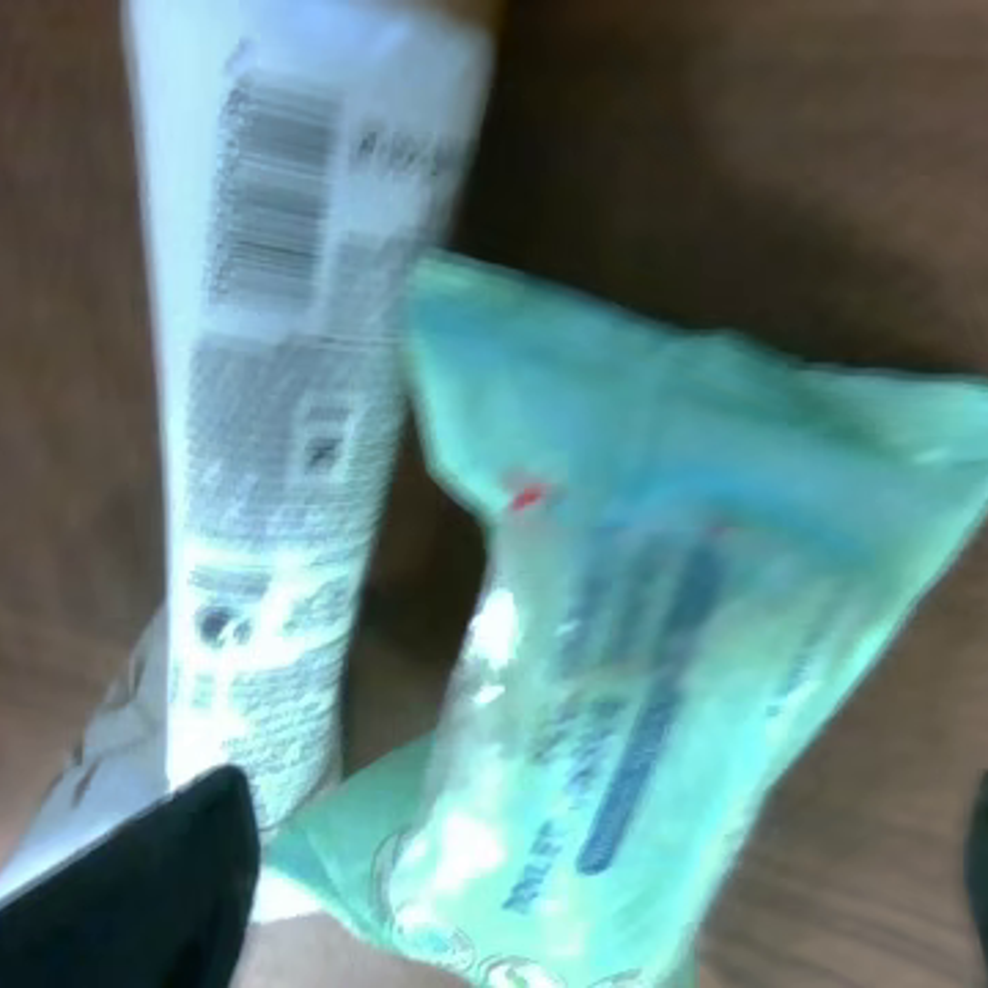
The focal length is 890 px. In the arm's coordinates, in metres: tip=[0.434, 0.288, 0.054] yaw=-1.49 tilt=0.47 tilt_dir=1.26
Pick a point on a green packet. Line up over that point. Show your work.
Green packet: pixel (731, 495)
Spot straight below the gripper: (673, 728)
Error right in the image ~ 0.002 m
Error up in the image ~ 0.028 m
Image right, in the arm's axes = (cos(yaw), sin(yaw)) = (cos(-1.49), sin(-1.49)) = (0.081, -0.997)
Image up, in the arm's axes = (-sin(yaw), cos(yaw)) = (0.997, 0.081)
Move = error right * image right + error up * image up = 0.002 * (0.081, -0.997) + 0.028 * (0.997, 0.081) = (0.028, 0.000) m
Goal = tip + move = (0.434, 0.288) + (0.028, 0.000) = (0.462, 0.288) m
Distance to move = sqrt(0.028**2 + 0.000**2) = 0.028 m
Already lined up (within 0.02 m)? 0.028 >= 0.02, so no
